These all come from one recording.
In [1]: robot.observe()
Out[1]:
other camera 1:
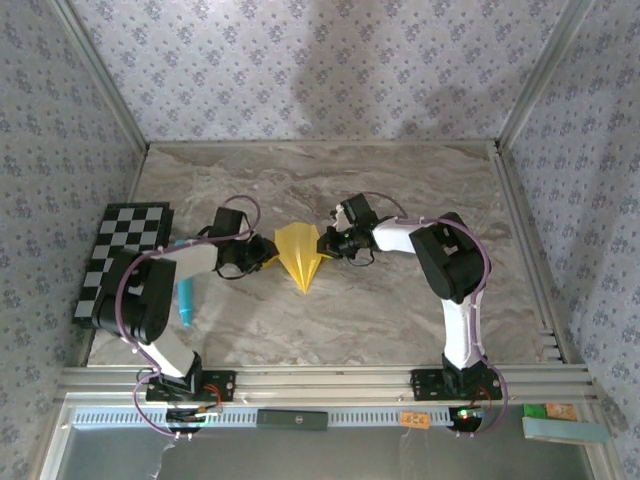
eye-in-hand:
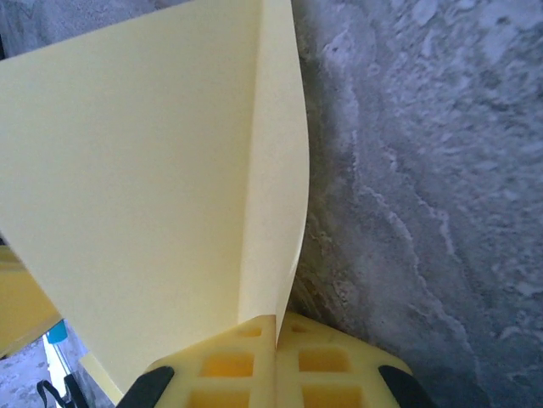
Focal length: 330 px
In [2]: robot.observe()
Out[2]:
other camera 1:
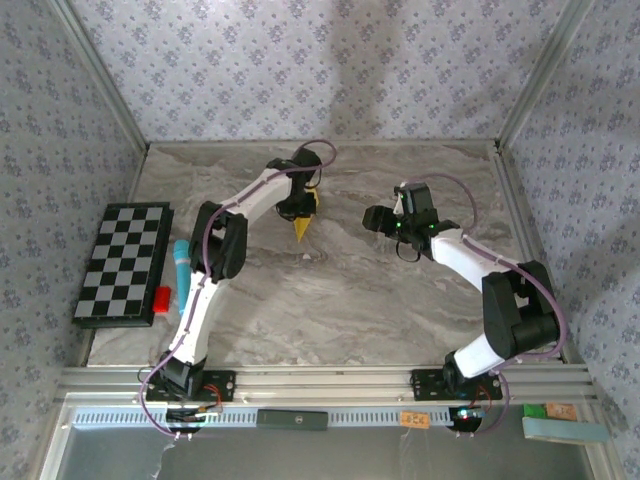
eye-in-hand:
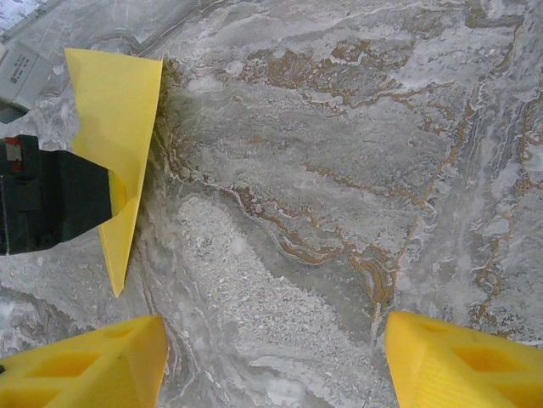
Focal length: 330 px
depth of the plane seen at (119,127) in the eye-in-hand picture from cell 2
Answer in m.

Approximately 0.286 meters.

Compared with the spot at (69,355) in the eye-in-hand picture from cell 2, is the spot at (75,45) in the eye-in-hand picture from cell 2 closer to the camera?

nope

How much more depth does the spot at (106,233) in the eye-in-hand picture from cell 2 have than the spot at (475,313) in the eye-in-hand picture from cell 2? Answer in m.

0.129 meters more distance.

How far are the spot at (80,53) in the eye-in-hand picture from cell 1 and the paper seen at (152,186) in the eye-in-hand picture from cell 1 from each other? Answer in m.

Roughly 0.038 meters.

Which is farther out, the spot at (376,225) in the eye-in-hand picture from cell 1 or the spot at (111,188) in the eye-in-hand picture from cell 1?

The spot at (111,188) in the eye-in-hand picture from cell 1 is more distant.

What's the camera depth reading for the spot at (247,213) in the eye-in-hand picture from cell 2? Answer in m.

The camera is 0.226 meters from the spot at (247,213) in the eye-in-hand picture from cell 2.

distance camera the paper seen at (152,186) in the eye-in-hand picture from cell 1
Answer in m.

That's 0.092 meters.

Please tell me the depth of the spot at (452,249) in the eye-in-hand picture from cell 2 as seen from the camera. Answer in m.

It's 0.160 meters away.

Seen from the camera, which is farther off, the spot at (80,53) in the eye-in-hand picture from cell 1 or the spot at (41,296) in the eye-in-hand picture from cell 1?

The spot at (41,296) in the eye-in-hand picture from cell 1 is deeper.

